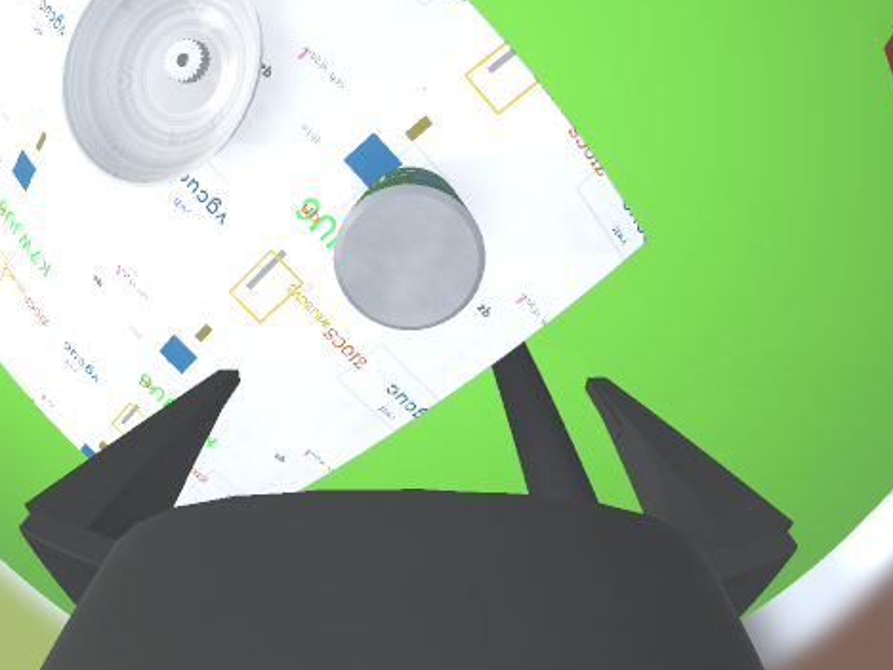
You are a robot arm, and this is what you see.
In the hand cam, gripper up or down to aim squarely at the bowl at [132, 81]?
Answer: Up.
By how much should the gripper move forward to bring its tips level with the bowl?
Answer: 0.195m.
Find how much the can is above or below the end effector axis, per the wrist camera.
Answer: Up by 0.013m.
